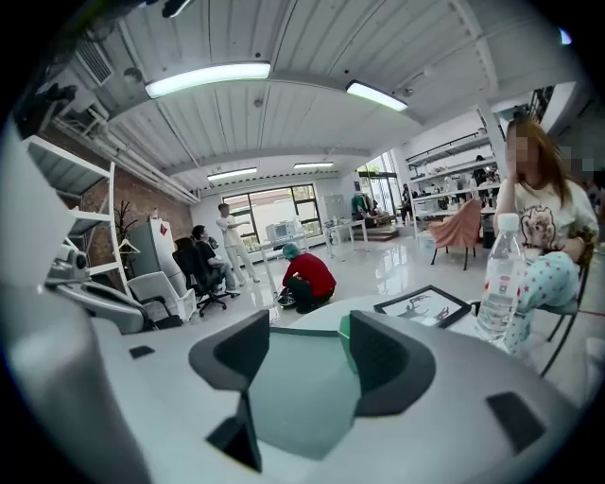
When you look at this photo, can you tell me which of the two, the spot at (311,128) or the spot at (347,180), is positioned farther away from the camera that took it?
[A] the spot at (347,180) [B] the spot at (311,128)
A
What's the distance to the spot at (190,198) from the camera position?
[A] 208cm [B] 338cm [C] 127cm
B
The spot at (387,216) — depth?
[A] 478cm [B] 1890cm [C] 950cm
A
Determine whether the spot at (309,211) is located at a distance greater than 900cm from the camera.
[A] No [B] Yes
A
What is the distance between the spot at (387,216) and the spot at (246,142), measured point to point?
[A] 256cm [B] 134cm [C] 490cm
C
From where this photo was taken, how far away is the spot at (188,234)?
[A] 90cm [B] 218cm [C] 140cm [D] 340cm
D
